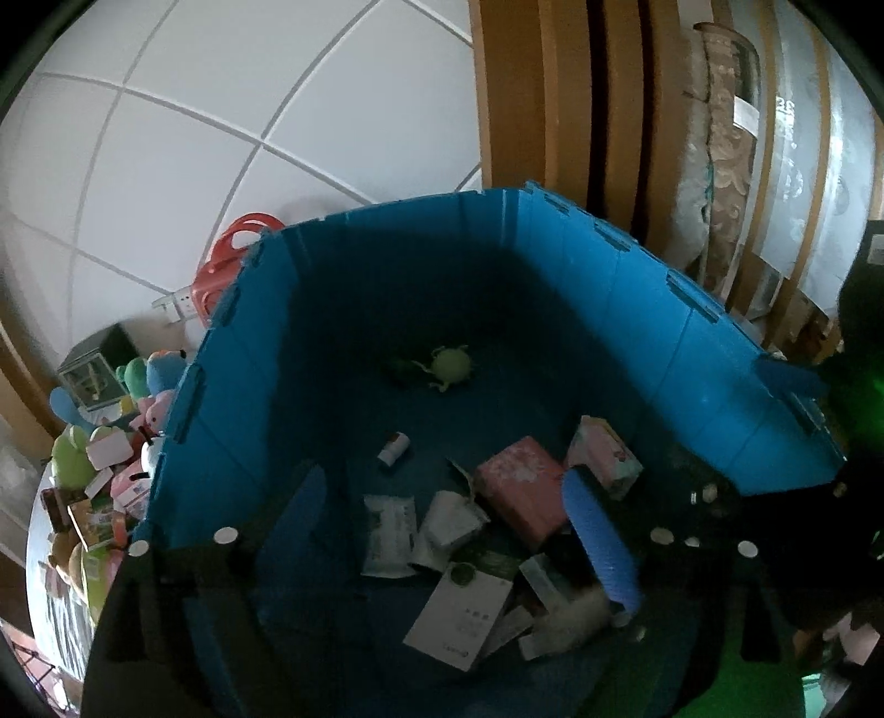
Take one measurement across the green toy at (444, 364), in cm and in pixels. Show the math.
Physical size ≈ 6.5 cm
Edge pixels: (436, 348), (454, 383)
Size in the image = √((454 − 436)² + (383 − 348)²) = 39 px
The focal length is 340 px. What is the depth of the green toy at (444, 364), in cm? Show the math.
Distance = focal length × physical size ÷ size in the image = 340 × 6.5 ÷ 39 = 56.7 cm
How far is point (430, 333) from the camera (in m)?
0.556
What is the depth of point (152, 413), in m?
0.416
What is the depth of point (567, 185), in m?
0.559
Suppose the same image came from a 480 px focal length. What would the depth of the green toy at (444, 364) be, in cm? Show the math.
Distance = focal length × physical size ÷ size in the image = 480 × 6.5 ÷ 39 = 80.0 cm
